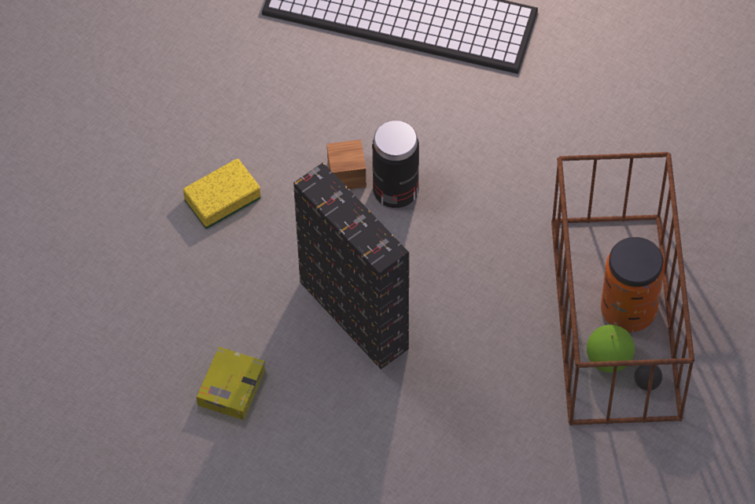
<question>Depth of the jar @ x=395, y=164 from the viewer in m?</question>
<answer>4.05</answer>
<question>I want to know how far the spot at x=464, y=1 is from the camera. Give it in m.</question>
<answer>4.35</answer>
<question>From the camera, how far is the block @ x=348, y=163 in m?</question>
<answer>4.14</answer>
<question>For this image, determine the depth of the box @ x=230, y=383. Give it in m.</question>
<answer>3.97</answer>
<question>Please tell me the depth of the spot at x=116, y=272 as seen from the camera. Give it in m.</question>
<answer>4.11</answer>
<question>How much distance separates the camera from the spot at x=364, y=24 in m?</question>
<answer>4.32</answer>
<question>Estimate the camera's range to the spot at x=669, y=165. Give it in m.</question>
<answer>3.98</answer>
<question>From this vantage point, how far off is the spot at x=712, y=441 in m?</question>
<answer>3.95</answer>
